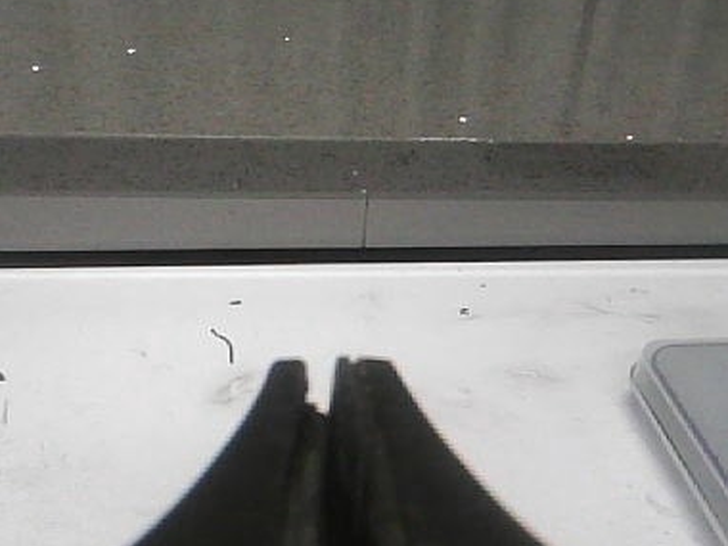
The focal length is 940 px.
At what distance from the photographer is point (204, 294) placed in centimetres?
59.9

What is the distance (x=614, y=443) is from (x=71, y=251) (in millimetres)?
357

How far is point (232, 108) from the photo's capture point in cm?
61.6

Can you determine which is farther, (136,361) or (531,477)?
(136,361)

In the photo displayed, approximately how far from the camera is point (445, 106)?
25.41 inches

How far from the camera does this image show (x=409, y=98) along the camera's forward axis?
2.145ft

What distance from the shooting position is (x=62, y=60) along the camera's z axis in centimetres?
66.2

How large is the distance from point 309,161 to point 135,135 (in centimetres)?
11.0

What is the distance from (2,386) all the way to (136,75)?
0.806 feet

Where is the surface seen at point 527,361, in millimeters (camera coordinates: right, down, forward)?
(97, 52, 567)

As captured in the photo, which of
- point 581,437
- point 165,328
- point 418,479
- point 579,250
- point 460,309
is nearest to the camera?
point 418,479

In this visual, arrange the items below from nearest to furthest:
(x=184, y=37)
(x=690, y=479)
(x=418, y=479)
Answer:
(x=418, y=479)
(x=690, y=479)
(x=184, y=37)

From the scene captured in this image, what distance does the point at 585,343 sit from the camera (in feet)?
1.922

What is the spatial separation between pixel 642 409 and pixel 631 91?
0.266 meters

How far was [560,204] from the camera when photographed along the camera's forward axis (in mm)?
642

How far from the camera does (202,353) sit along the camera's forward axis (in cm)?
54.9

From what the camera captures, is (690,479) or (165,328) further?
(165,328)

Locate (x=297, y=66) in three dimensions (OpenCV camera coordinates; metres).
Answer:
(-0.049, -0.154, 0.690)

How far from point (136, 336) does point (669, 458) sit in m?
0.304

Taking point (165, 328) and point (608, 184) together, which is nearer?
point (165, 328)

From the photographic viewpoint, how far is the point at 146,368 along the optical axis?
20.99 inches

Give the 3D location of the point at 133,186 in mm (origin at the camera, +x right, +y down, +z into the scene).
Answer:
(-146, -55, 590)
